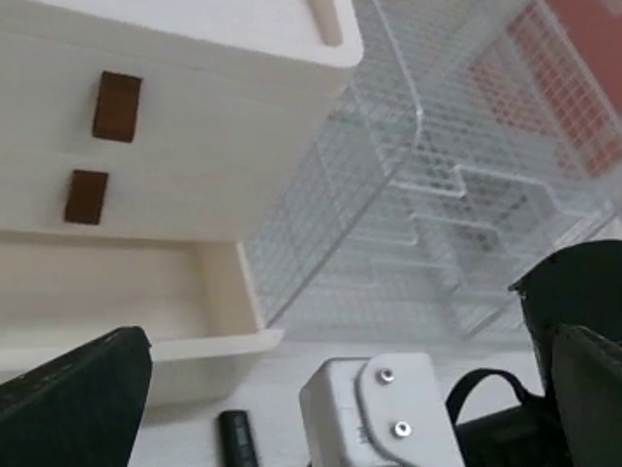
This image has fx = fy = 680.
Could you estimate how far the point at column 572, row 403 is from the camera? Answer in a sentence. Seen from the camera, the point at column 572, row 403 lies at a depth of 5.2 inches.
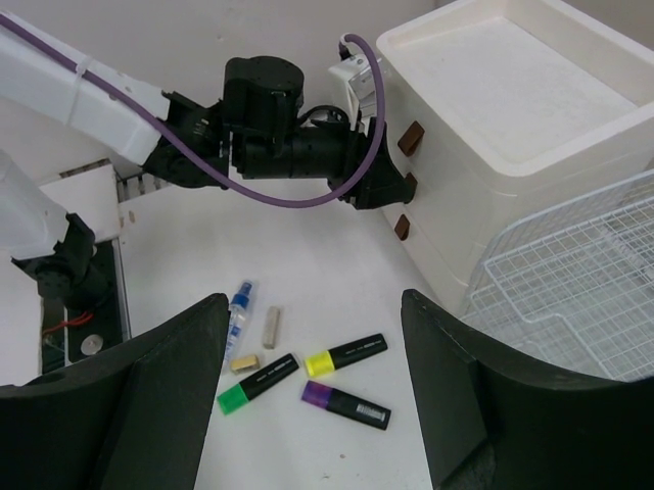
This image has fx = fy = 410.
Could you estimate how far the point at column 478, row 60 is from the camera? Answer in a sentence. Seen from the camera, the point at column 478, row 60 lies at a depth of 17.6 inches.
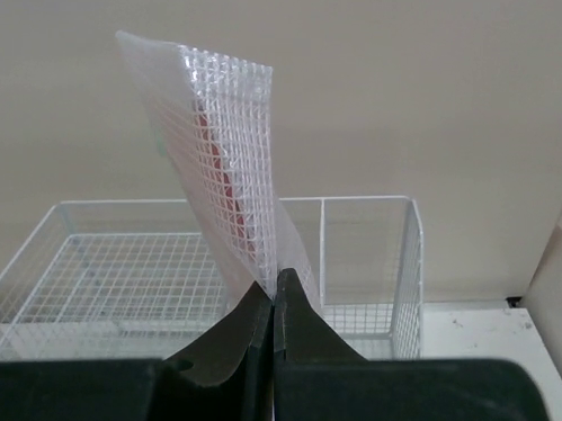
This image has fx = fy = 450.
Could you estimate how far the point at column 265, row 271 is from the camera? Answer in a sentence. Seen from the camera, the point at column 265, row 271 lies at a depth of 5.1 inches.
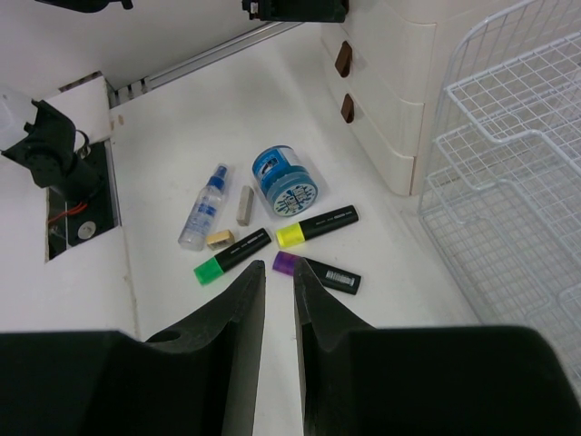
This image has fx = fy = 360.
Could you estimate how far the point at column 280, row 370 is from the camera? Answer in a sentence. Seen from the camera, the point at column 280, row 370 lies at a depth of 15.2 inches.
